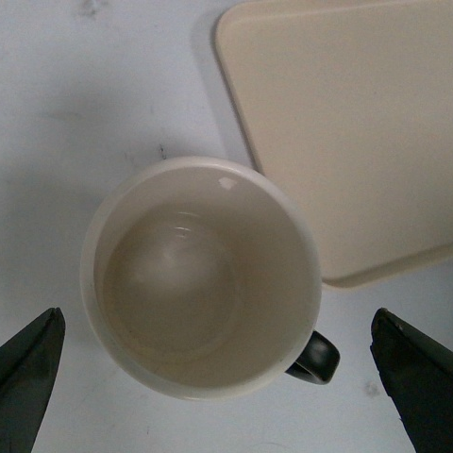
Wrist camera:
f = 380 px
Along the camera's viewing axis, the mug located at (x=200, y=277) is 22.9 centimetres out.
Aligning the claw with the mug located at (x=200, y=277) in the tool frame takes 0.6 centimetres to the right and 6.9 centimetres down.
